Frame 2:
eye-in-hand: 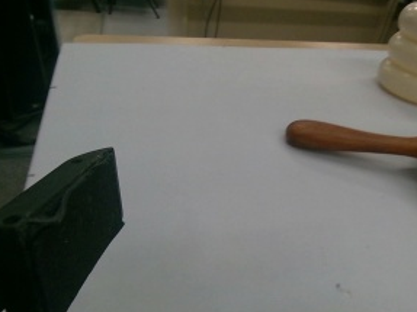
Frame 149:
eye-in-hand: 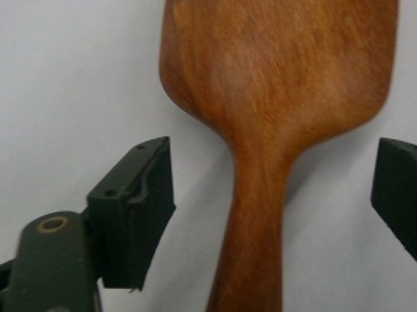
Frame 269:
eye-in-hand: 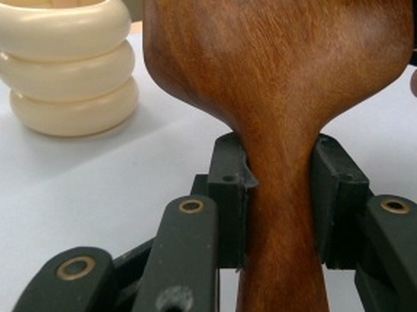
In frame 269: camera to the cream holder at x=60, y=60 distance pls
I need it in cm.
23.5 centimeters
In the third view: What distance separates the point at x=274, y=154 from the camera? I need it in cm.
8.8 centimeters
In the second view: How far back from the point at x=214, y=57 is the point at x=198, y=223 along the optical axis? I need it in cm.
4.5 centimeters
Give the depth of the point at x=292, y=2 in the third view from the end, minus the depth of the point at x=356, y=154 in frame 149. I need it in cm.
144.0 centimeters
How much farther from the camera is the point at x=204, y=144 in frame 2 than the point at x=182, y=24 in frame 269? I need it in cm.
16.3 centimeters
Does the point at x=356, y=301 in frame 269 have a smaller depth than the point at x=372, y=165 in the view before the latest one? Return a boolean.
false
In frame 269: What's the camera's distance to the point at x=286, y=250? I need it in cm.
8.1 centimeters
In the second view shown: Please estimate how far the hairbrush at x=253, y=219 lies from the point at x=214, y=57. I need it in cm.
4.5 centimeters
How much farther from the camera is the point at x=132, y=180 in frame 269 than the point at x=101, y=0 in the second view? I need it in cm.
7.4 centimeters
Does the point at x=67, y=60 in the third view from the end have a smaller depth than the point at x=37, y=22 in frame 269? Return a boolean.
false
